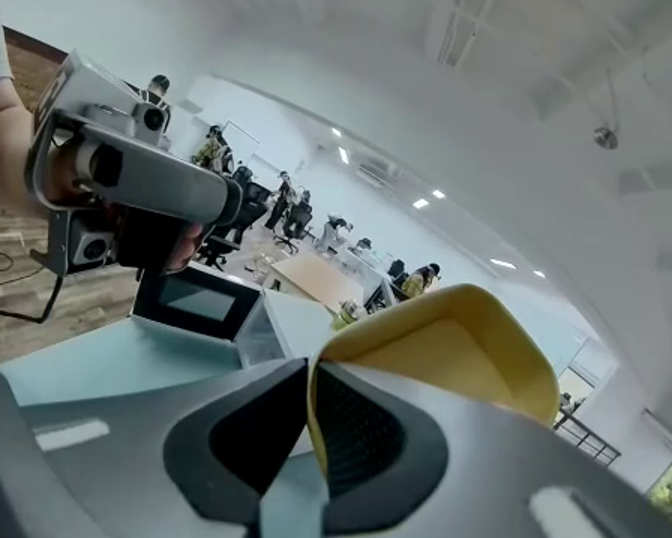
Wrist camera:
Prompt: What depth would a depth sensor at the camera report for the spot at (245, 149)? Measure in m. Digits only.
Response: 4.11

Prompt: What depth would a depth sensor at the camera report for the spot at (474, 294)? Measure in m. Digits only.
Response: 0.17

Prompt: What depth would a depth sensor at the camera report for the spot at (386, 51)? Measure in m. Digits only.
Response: 2.02

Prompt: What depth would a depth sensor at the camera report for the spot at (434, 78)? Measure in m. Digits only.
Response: 2.02

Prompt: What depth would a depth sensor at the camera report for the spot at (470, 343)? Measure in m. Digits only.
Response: 0.18

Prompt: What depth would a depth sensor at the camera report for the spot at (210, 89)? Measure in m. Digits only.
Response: 2.61

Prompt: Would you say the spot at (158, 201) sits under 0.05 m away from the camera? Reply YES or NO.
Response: NO

